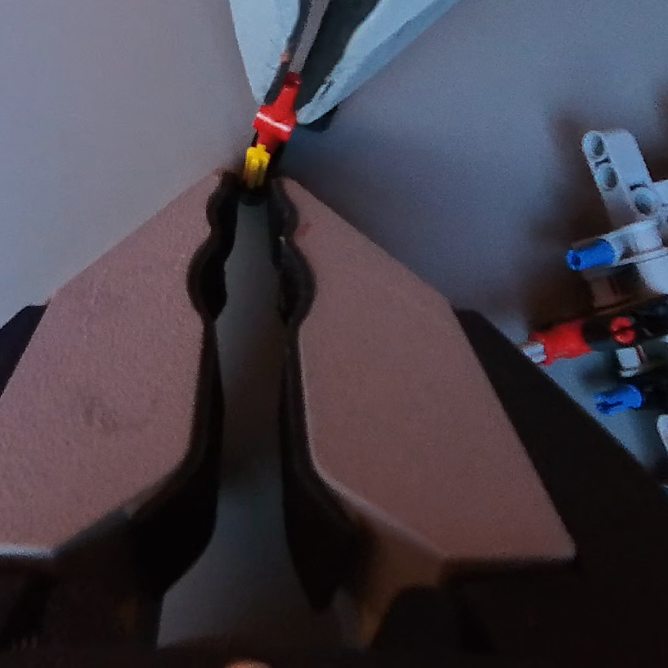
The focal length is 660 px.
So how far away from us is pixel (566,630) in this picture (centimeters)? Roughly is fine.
7 cm
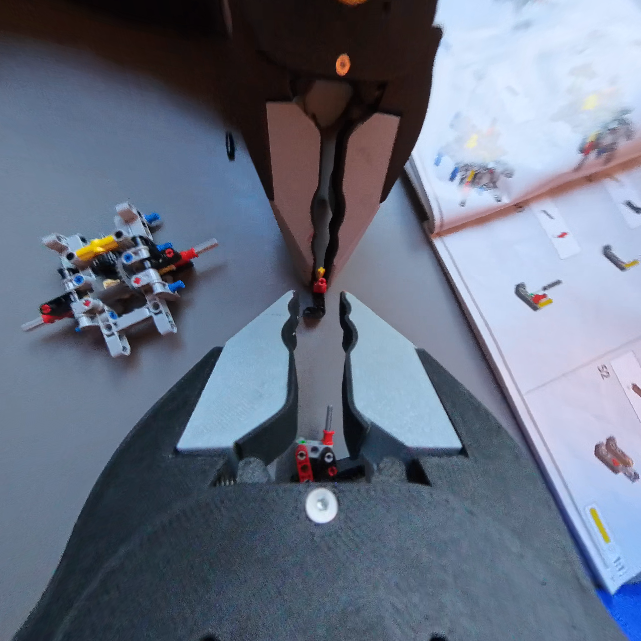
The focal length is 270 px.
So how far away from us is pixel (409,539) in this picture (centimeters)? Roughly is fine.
5 cm
